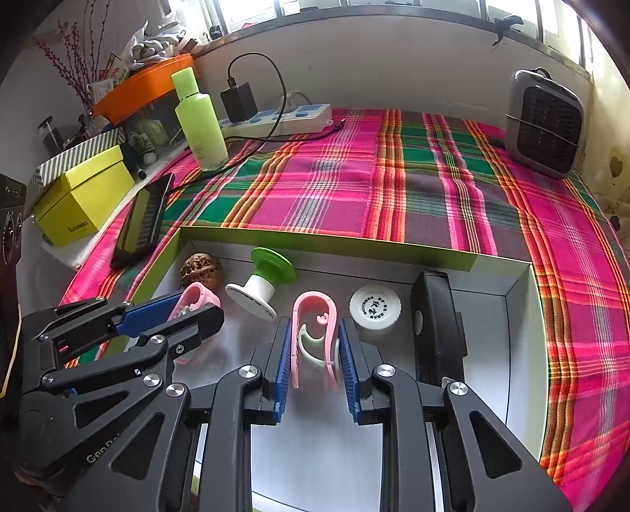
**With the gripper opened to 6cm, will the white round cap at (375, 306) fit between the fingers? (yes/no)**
Yes.

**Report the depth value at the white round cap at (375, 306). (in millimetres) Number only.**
118

